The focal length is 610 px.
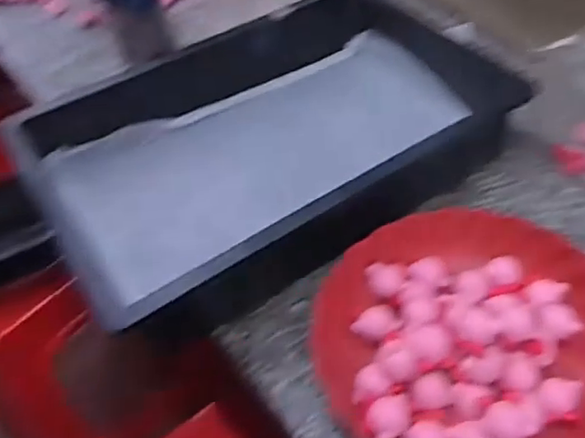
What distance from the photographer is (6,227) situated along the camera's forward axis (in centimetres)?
118.2

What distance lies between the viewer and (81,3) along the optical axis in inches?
41.76

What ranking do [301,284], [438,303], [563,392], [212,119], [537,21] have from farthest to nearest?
[537,21] → [212,119] → [301,284] → [438,303] → [563,392]

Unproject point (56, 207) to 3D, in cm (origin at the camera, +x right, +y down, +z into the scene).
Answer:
(-22.6, -1.2, 62.2)

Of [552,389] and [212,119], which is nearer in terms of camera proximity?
[552,389]

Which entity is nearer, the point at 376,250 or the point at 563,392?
the point at 563,392

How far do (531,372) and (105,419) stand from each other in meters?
0.885

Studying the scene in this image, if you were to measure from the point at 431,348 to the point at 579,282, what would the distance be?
14.5 cm

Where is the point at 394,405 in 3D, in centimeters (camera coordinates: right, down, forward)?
(7.6, 13.8, 44.5)

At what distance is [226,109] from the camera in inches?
28.99

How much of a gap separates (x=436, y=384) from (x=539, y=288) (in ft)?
0.424

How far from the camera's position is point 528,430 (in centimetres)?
40.6

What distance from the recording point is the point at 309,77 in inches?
30.07

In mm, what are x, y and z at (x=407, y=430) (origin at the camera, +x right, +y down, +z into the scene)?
(84, 155, 438)

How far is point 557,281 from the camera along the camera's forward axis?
50.0cm

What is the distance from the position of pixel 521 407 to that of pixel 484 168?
294 millimetres

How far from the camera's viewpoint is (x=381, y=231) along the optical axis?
0.529 meters

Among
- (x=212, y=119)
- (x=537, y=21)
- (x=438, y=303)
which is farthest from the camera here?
(x=537, y=21)

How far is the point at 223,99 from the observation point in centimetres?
75.1

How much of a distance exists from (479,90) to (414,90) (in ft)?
0.303

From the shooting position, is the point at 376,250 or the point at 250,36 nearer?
the point at 376,250

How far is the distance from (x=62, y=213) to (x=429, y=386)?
0.387 meters

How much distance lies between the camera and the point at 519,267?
51.9cm
